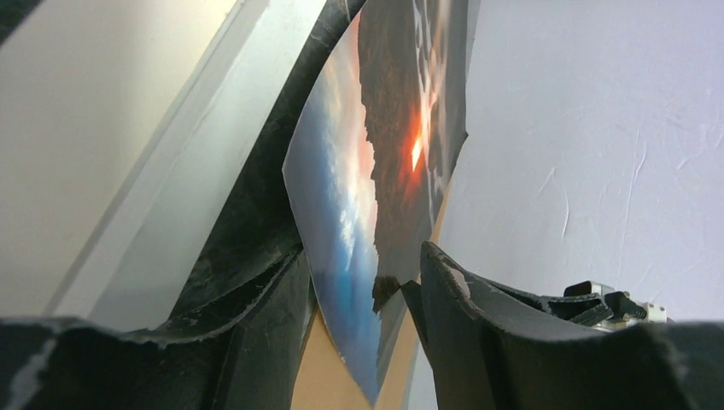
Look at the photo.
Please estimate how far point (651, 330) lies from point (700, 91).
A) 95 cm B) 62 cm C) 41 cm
B)
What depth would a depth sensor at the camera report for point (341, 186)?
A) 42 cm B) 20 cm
B)
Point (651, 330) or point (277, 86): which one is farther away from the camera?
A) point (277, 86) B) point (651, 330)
A)
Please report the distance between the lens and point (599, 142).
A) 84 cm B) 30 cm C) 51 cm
C)
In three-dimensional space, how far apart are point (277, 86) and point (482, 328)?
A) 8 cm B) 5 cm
A)
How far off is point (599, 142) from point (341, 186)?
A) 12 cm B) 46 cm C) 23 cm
B)
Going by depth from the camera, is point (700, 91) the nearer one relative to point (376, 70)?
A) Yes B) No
B)
